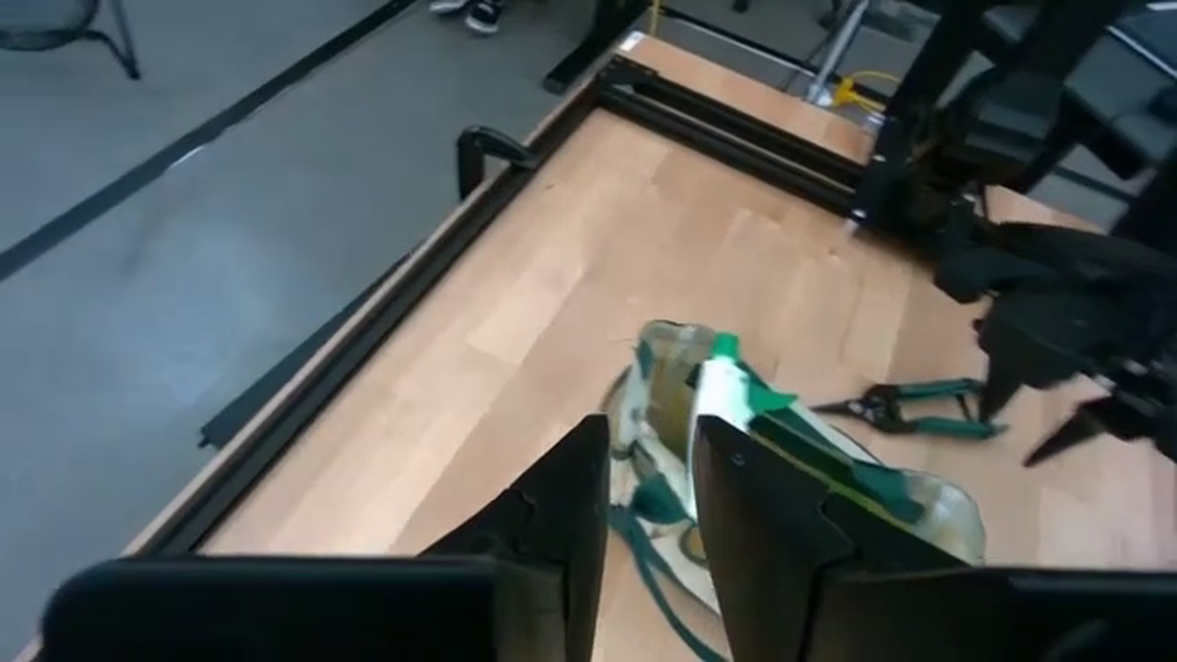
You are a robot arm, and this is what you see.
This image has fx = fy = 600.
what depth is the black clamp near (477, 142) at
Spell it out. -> fifty-seven centimetres
